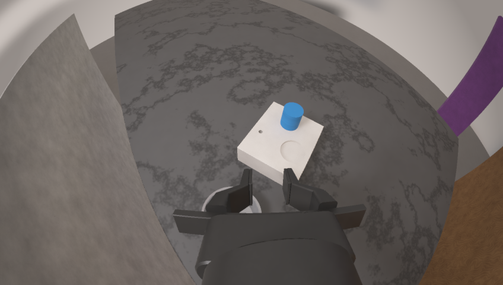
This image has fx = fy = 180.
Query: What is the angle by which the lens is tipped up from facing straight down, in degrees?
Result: 33
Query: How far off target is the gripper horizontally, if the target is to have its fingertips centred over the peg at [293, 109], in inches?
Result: 4.7
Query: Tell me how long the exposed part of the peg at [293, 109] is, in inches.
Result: 1.2
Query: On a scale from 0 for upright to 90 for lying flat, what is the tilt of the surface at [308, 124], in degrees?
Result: 90
